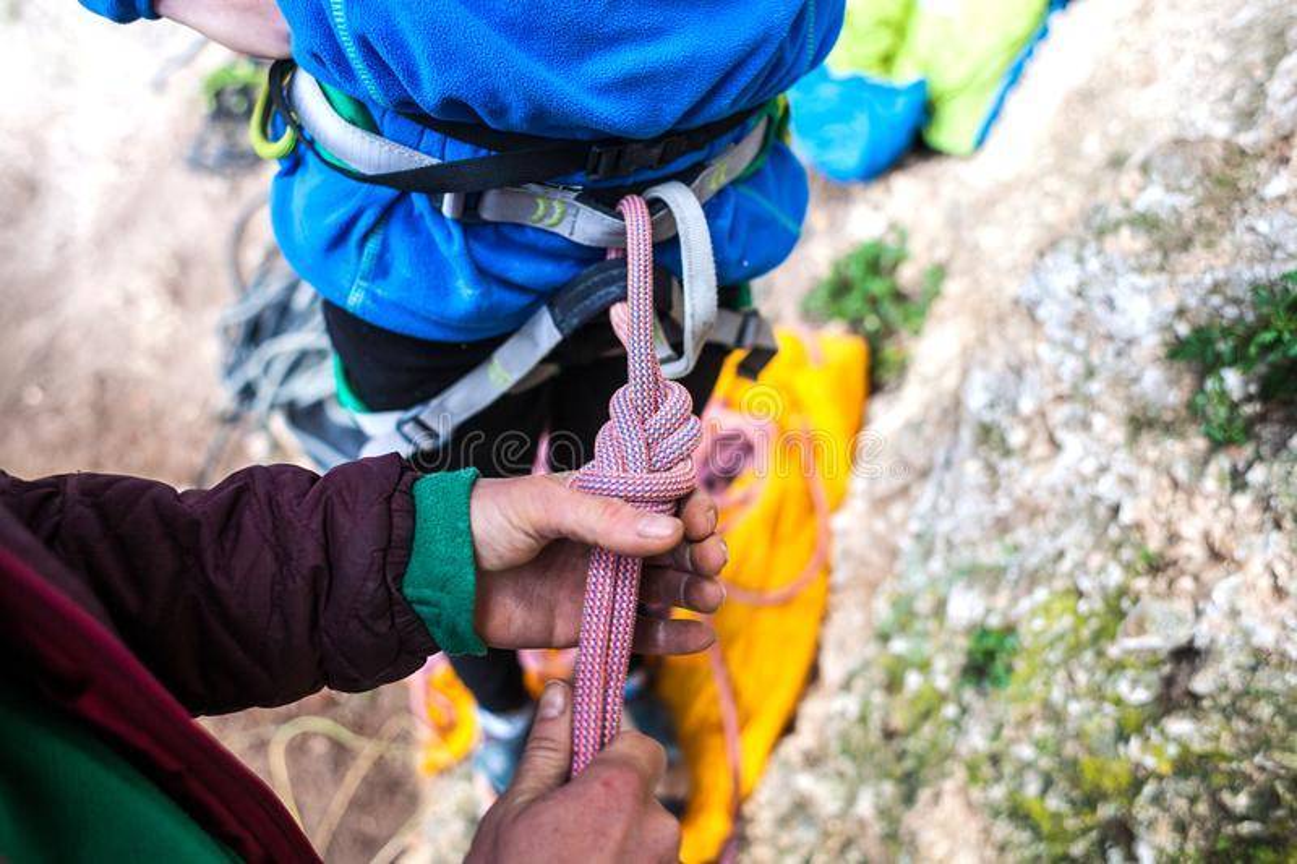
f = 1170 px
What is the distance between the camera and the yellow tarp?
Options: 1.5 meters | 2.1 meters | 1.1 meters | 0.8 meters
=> 2.1 meters
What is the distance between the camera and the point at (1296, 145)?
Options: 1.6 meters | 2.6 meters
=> 1.6 meters
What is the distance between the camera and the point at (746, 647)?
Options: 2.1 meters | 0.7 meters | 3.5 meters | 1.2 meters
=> 2.1 meters
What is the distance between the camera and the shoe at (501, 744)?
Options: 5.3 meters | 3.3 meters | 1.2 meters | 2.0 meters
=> 2.0 meters
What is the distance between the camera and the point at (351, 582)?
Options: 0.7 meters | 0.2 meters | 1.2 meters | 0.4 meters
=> 1.2 meters
